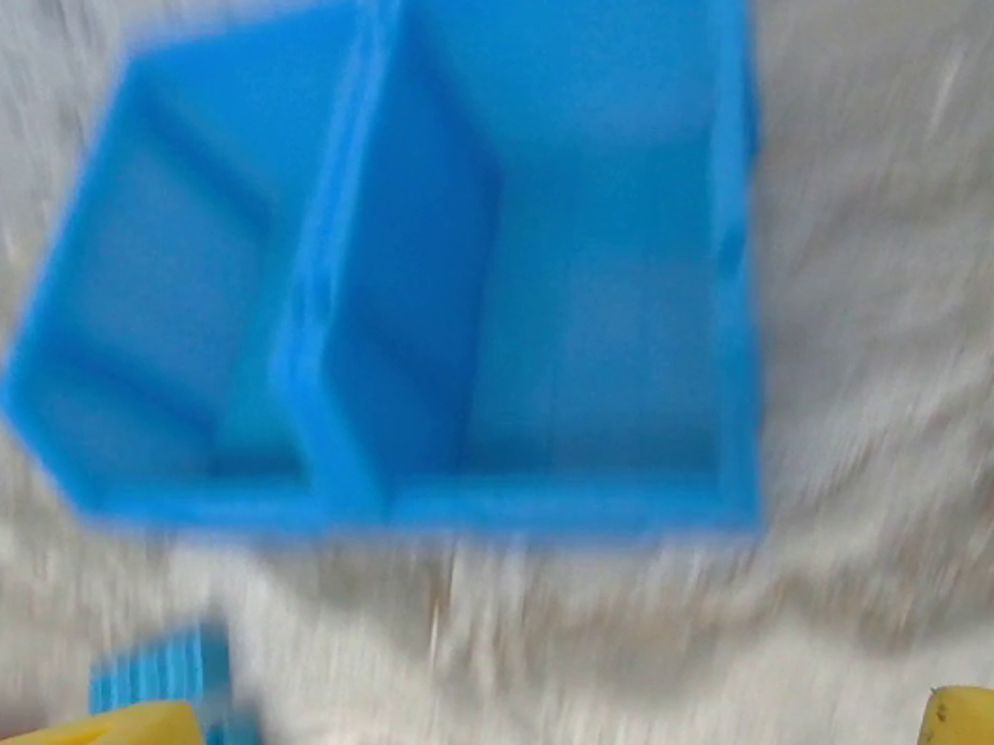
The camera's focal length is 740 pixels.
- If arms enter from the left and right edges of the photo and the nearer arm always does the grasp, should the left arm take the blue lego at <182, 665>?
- yes
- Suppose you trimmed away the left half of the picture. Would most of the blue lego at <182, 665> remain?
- no
